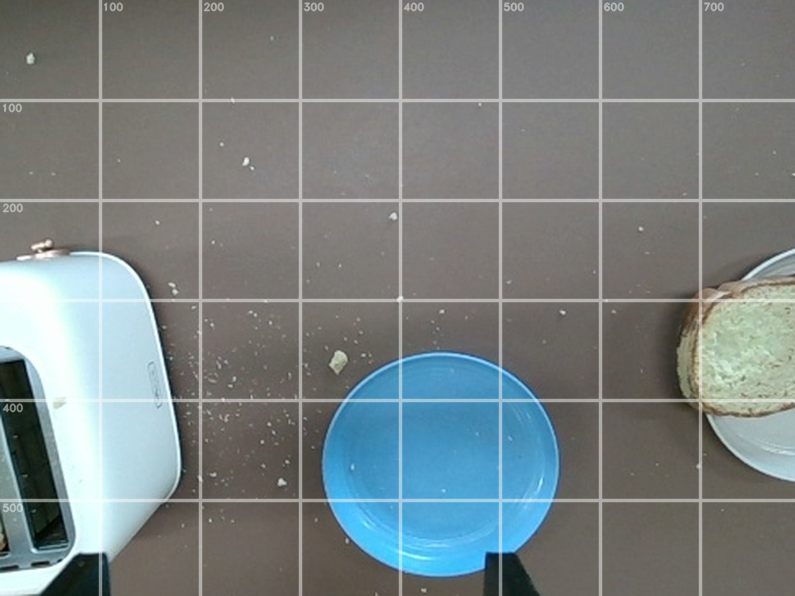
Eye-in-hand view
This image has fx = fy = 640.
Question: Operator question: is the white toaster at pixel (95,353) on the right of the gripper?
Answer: no

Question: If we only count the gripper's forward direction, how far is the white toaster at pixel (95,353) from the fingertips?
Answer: 263 mm from the fingertips.

